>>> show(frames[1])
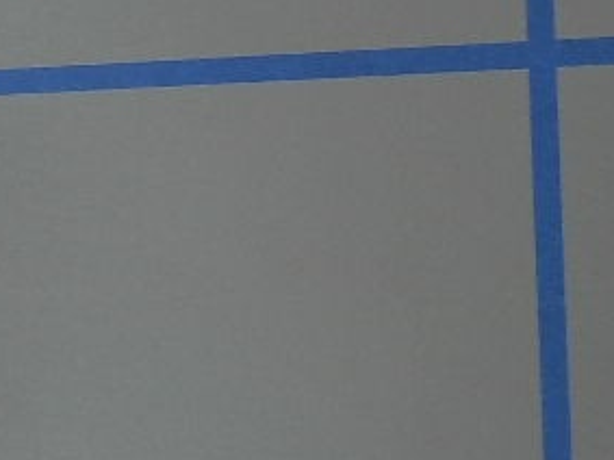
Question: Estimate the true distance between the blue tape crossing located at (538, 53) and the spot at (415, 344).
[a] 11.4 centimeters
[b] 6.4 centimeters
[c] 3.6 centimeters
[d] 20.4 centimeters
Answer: [a]

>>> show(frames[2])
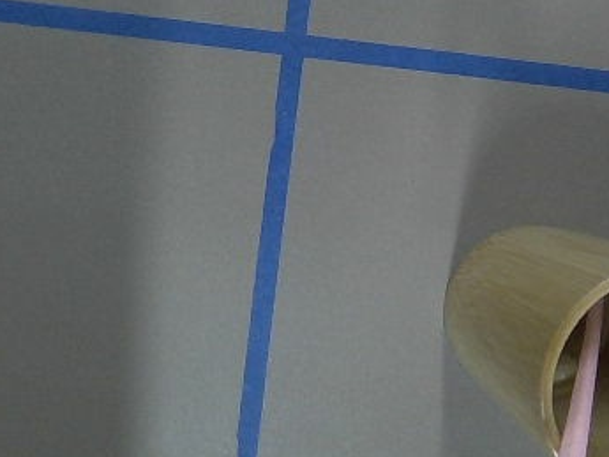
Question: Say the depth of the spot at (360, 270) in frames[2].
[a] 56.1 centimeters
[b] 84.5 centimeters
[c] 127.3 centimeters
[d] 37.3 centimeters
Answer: [d]

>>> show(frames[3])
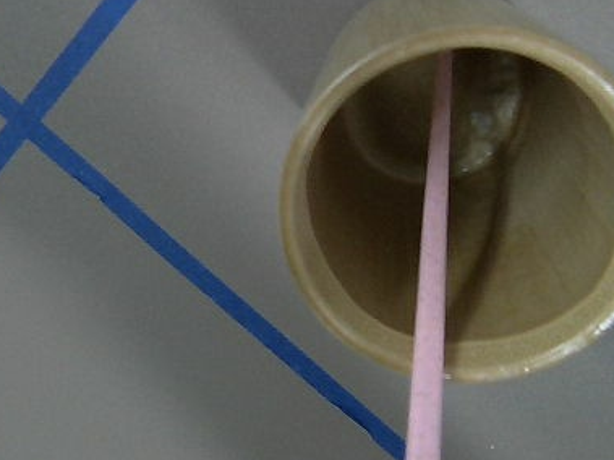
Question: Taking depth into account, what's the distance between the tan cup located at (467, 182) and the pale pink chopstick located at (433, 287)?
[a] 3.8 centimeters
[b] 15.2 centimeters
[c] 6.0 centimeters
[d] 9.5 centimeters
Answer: [d]

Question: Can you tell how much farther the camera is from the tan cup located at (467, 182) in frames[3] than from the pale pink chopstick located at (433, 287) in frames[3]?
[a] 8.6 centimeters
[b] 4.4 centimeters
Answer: [a]

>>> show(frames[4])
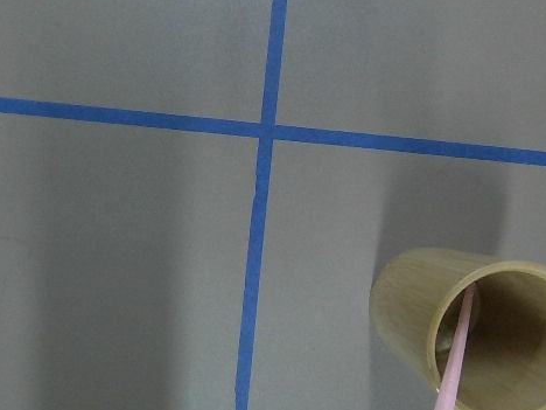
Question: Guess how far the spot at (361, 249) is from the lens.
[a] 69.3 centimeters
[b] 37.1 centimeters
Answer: [b]

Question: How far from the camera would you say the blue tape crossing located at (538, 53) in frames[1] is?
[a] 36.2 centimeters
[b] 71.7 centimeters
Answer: [a]

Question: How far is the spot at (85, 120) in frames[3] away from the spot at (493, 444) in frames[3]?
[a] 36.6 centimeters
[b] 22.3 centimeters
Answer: [b]

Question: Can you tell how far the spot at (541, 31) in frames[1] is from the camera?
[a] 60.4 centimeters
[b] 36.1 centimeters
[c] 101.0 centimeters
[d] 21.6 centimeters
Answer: [b]

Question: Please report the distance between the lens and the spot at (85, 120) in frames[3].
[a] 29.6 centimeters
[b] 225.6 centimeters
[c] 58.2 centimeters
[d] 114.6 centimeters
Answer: [a]

